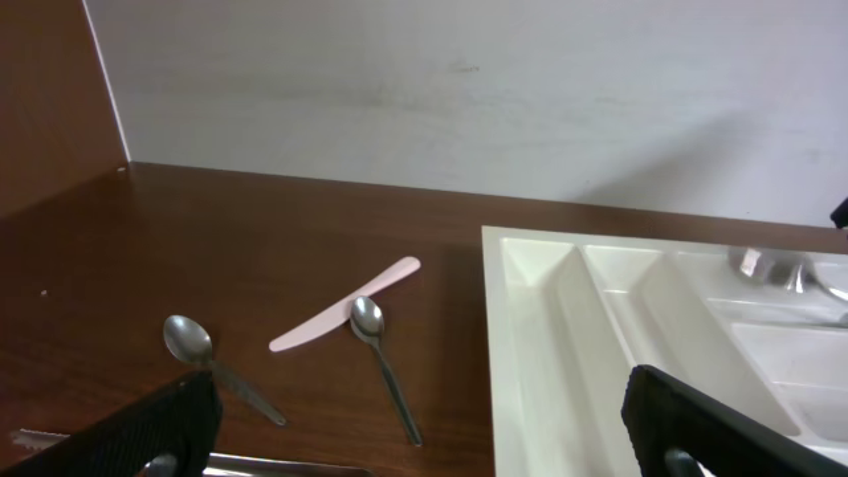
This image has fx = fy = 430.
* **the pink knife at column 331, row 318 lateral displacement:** Left 80 mm
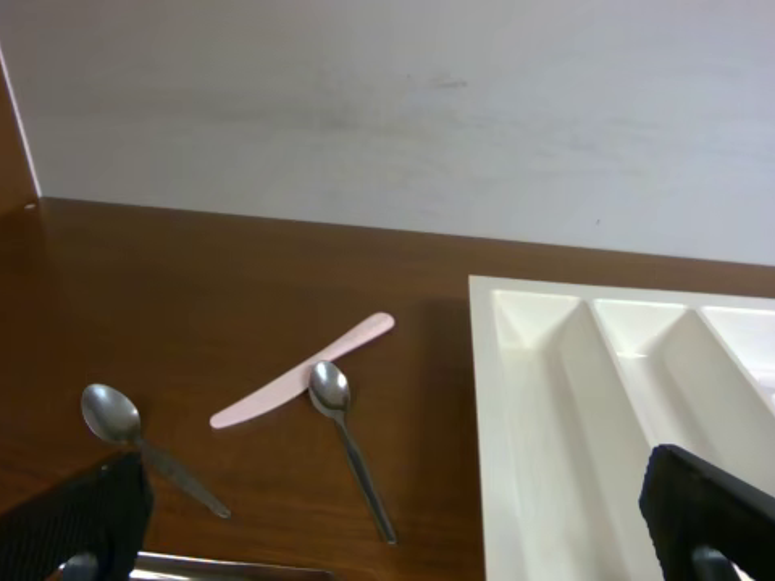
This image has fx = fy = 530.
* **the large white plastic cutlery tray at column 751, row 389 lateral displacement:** Right 218 mm
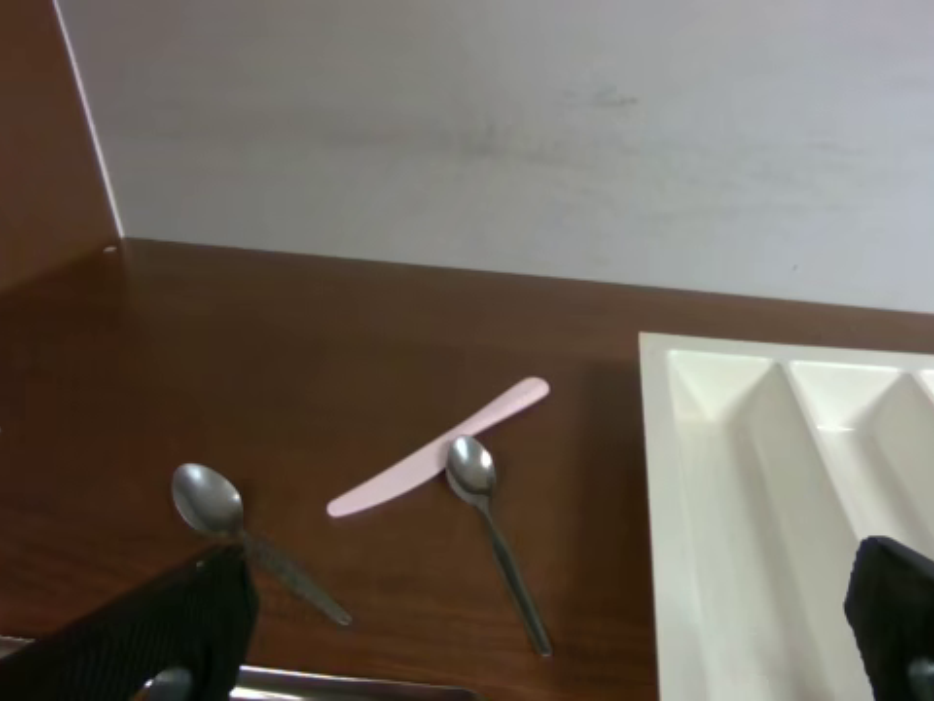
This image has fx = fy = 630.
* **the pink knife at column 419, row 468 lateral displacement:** Left 81 mm
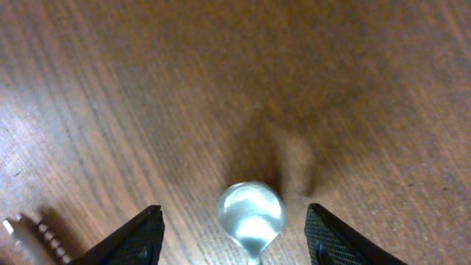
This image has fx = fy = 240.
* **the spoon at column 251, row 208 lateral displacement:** Right 7 mm
